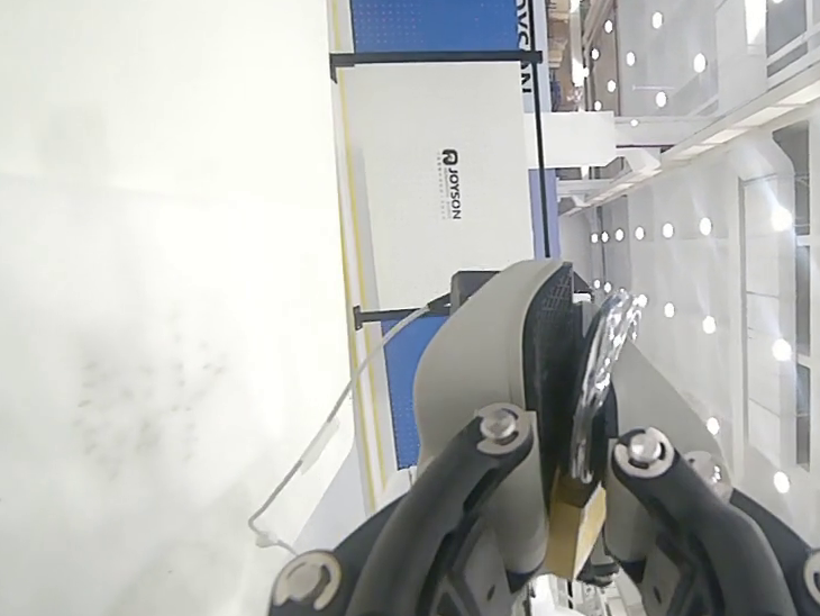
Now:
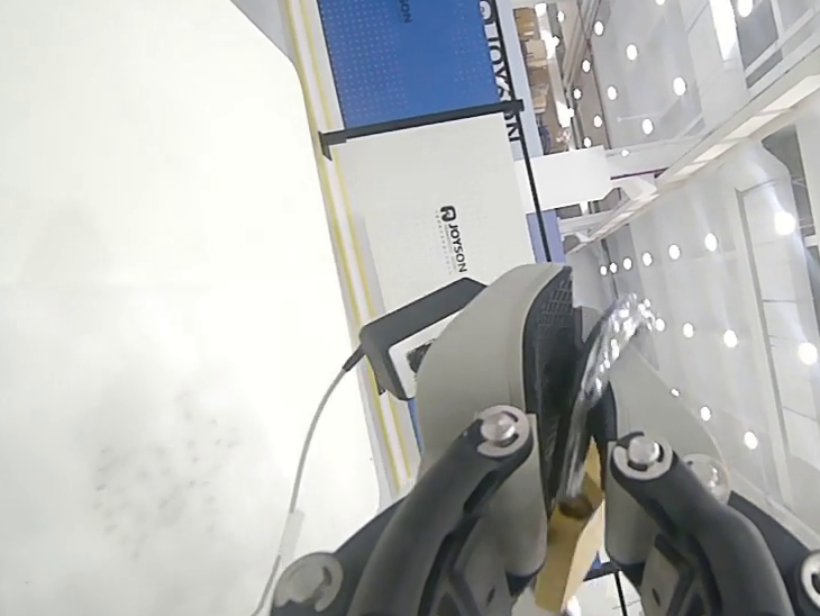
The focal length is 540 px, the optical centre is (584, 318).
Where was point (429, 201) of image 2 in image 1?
[433, 142]
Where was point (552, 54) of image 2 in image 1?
[575, 8]
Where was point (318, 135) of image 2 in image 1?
[329, 56]
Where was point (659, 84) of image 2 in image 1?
[680, 58]
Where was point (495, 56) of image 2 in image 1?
[519, 1]
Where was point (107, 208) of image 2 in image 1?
[117, 103]
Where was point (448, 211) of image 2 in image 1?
[450, 155]
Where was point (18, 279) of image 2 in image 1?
[17, 169]
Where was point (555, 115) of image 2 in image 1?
[569, 72]
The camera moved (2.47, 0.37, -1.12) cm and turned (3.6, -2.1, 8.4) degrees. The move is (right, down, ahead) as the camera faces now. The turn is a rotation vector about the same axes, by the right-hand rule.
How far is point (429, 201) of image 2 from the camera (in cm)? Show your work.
Match in image 1: (433, 142)
Lens distortion: small
With the camera's turn undone = (433, 142) rotated by (-3.6, 2.1, -8.4) degrees = (436, 202)
Disparity in x = 436 - 429 = 7 px, too small to triangulate
Estimated depth: about 322.6 cm
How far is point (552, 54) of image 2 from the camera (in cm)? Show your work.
Match in image 1: (575, 8)
Lens distortion: small
With the camera's turn undone = (575, 8) rotated by (-3.6, 2.1, -8.4) degrees = (553, 55)
Disparity in x = 553 - 552 = 1 px, too small to triangulate
Estimated depth: about 596.2 cm
